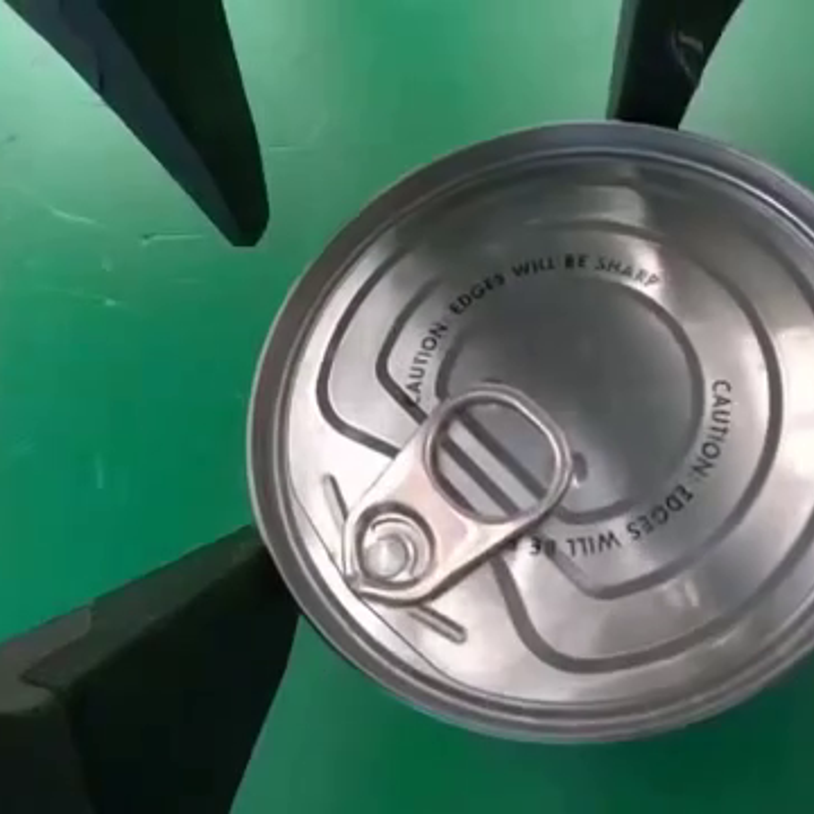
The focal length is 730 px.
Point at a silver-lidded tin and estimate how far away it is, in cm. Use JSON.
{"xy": [598, 279], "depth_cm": 8.6}
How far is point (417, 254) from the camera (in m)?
0.090
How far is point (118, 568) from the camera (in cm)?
13.7
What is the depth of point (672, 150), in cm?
8.6
